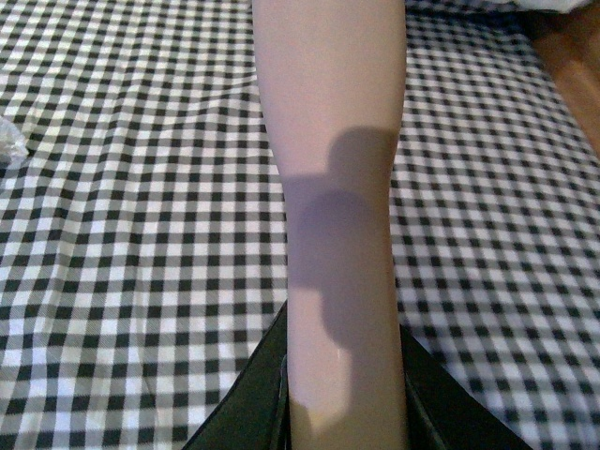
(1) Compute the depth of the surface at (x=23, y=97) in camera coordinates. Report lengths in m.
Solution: 0.357 metres.
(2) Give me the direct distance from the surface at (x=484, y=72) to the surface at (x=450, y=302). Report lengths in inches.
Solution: 12.6 inches.
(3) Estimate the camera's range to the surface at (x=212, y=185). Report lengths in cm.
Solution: 33.1 centimetres.
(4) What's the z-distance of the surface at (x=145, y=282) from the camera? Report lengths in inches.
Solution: 11.1 inches.
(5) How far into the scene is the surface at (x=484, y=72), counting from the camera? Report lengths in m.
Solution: 0.462 metres.
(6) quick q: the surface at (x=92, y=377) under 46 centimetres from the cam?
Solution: Yes.
